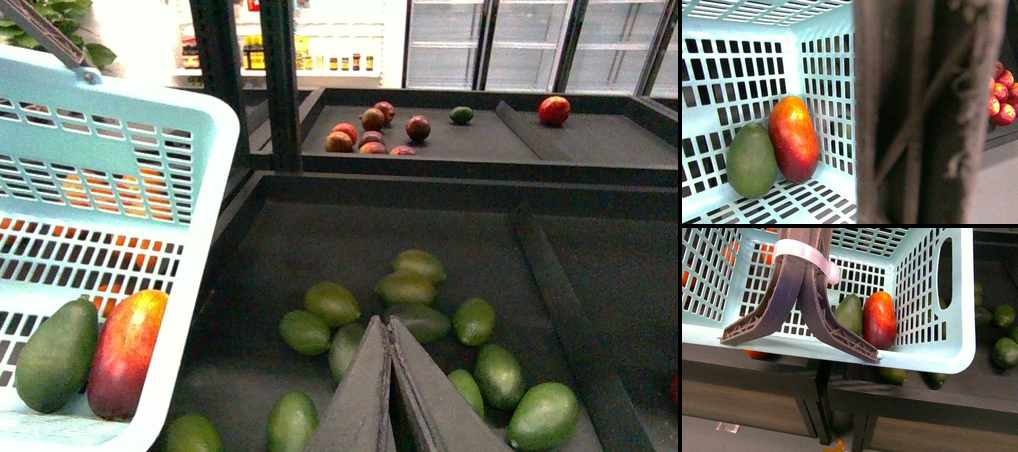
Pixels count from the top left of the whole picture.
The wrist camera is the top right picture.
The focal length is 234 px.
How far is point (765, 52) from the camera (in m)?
0.296
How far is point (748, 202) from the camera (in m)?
0.284
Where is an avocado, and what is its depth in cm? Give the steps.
Pixel: (751, 160)
Opposite edges: (742, 127), (758, 198)
Apparent size = √((758 − 742)² + (198 − 127)²) = 73 px
True size ≈ 8.6 cm
Distance = focal length × true size / apparent size = 234 × 8.6 / 73 = 27.6 cm
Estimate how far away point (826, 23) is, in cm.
26.1
